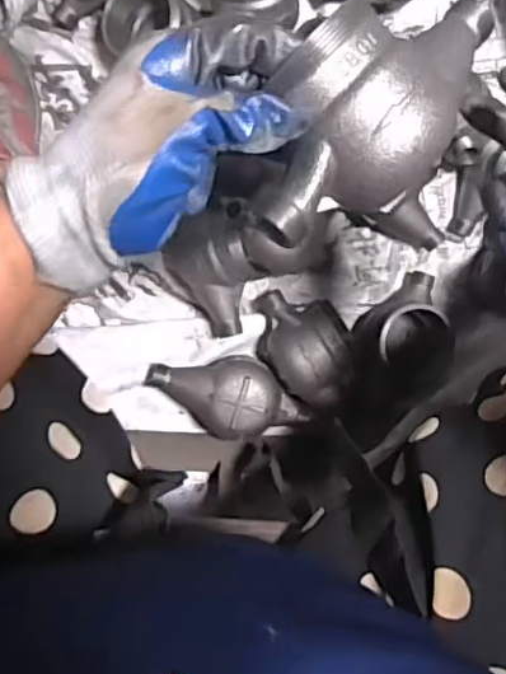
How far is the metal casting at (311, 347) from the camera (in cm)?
75.4
